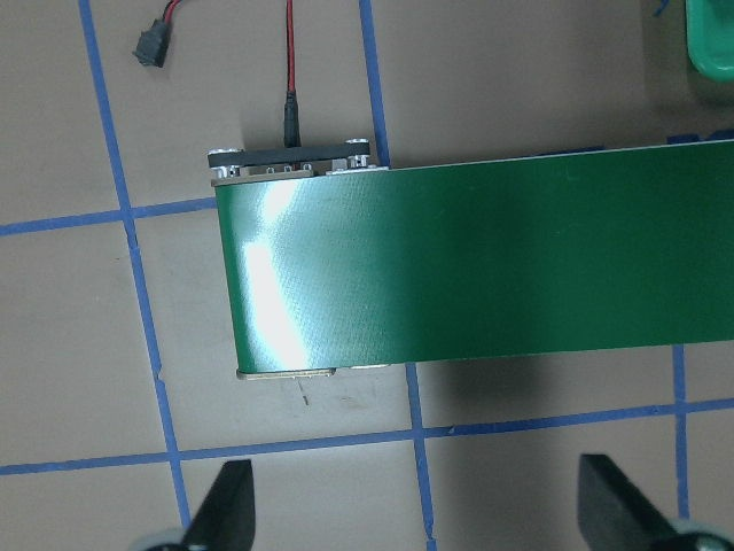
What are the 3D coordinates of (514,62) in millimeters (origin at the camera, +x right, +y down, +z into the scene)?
(121, -180, 446)

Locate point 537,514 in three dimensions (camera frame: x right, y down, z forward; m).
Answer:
(0.161, 0.228, 0.512)

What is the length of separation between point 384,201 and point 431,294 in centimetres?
7.9

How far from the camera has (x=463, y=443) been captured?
19.86 inches

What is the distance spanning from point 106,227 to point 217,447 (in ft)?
0.77

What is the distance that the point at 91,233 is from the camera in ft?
1.61

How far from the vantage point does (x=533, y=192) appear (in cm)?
39.2

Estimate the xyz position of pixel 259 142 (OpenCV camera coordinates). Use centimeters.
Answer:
(-9.7, -11.9, 46.9)

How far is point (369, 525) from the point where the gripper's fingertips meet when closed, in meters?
0.41

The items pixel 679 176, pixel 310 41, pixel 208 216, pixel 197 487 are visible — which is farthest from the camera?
pixel 197 487

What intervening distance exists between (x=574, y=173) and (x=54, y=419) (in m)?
0.53

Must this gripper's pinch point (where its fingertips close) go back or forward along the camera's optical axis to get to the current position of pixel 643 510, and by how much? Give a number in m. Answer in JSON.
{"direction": "back", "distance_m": 0.046}

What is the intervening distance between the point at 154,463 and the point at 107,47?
1.279 feet

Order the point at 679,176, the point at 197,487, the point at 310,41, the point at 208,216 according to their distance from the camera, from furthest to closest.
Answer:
1. the point at 197,487
2. the point at 208,216
3. the point at 310,41
4. the point at 679,176

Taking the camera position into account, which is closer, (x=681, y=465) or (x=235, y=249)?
(x=235, y=249)

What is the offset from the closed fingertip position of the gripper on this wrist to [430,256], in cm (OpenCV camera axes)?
(3.4, -7.4, 24.4)

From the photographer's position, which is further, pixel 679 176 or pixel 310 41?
pixel 310 41

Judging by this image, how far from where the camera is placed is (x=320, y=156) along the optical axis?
16.34 inches

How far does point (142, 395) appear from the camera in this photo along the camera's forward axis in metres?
0.52

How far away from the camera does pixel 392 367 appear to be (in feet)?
1.63

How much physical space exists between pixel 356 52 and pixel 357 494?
1.340 feet

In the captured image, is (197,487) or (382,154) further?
(197,487)

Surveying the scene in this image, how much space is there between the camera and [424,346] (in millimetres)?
414

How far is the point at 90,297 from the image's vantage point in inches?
19.74

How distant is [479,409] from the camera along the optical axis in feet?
1.63

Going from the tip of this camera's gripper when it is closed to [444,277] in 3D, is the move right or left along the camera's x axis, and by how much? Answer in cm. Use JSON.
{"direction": "right", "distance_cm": 4.4}

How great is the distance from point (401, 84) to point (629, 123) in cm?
19.4
